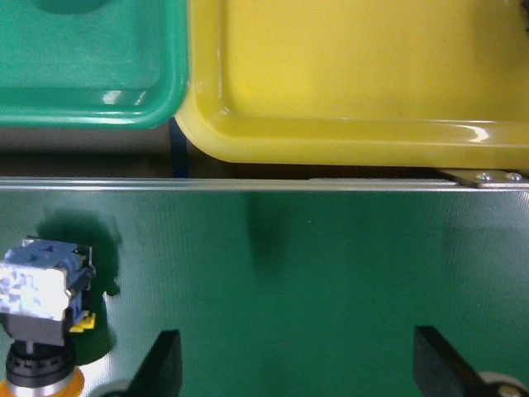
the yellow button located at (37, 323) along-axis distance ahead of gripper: 0.9 cm
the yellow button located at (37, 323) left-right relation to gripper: Left
